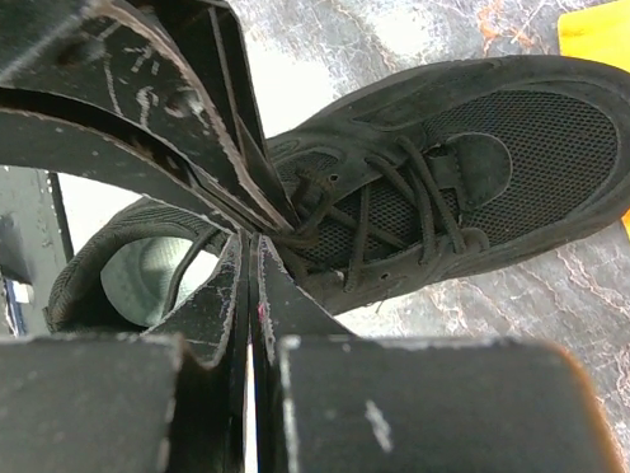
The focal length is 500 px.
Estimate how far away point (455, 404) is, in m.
0.032
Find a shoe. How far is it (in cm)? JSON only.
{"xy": [447, 171], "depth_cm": 19.0}
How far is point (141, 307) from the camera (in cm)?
26.9
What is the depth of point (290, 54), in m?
0.290
